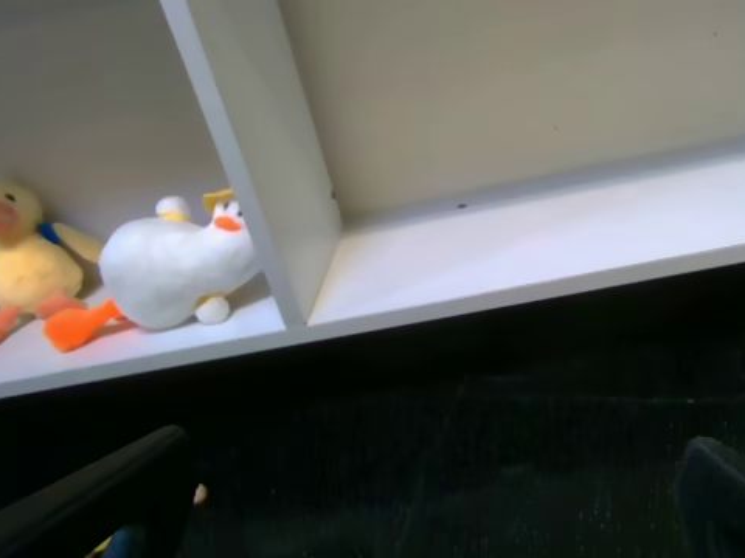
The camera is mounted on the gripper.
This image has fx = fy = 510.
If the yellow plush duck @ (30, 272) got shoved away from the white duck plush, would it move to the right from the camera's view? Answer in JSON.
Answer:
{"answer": "no"}
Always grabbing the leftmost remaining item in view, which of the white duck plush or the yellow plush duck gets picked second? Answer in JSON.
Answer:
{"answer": "the white duck plush"}
